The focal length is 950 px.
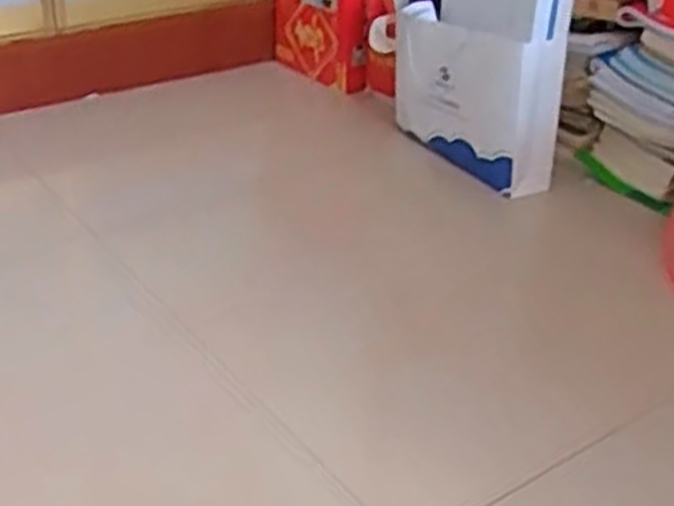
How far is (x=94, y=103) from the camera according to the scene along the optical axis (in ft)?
5.47

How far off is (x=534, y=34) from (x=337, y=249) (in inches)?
24.26

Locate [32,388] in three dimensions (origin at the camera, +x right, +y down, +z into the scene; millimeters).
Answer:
(-443, 197, 1399)

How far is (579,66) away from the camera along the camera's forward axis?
158.4cm

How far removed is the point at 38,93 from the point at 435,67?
0.67 meters

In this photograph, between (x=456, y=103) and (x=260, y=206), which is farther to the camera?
(x=260, y=206)

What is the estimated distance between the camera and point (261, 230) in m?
1.84

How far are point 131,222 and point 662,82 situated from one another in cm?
96.5

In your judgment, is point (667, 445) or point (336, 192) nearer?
point (667, 445)

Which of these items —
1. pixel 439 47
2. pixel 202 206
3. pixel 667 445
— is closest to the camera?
pixel 667 445

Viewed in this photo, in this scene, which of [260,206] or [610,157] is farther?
[260,206]

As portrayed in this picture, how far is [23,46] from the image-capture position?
1539mm

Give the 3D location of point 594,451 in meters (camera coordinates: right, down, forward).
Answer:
(0.288, 0.222, 1.079)

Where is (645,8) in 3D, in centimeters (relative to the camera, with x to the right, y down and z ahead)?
(50.5, -40.0, 153.9)

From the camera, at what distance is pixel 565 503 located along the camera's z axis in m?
1.02

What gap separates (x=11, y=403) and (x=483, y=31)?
904mm

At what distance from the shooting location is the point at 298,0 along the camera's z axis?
190.2cm

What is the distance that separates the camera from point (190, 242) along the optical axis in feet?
5.96

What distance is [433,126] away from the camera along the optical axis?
1.61m

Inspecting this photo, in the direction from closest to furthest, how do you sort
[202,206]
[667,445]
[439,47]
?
[667,445] → [439,47] → [202,206]

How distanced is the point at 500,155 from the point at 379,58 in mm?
419

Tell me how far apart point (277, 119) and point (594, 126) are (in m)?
0.59

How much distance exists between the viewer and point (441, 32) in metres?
1.53
